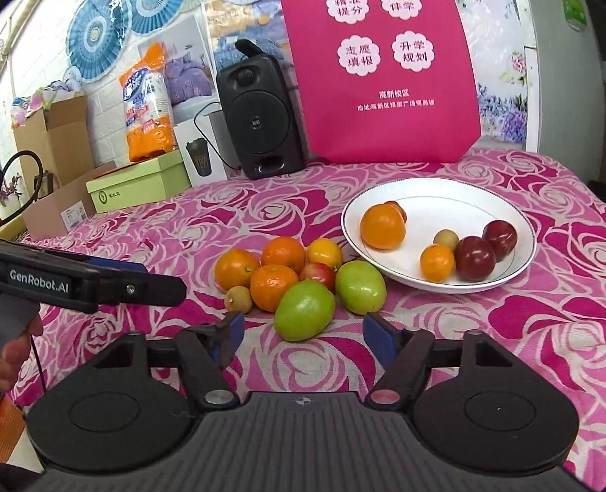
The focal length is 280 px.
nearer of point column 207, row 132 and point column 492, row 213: point column 492, row 213
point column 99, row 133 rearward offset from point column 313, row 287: 441 mm
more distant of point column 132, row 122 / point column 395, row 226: point column 132, row 122
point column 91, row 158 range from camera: 637 mm
